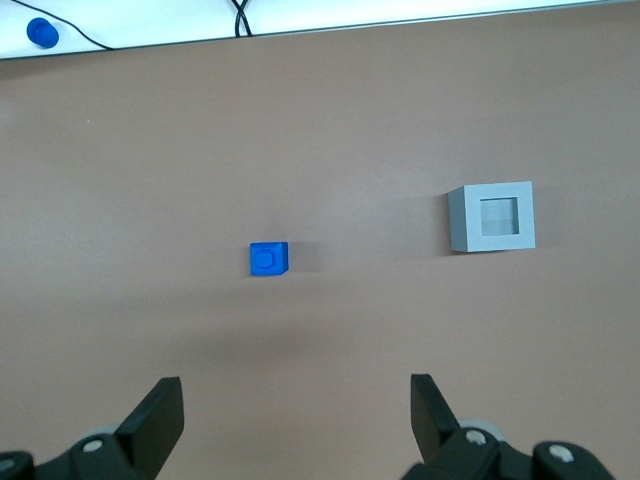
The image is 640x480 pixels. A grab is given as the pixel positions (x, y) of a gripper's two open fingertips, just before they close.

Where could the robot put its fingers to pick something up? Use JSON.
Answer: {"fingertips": [[247, 258], [292, 257]]}

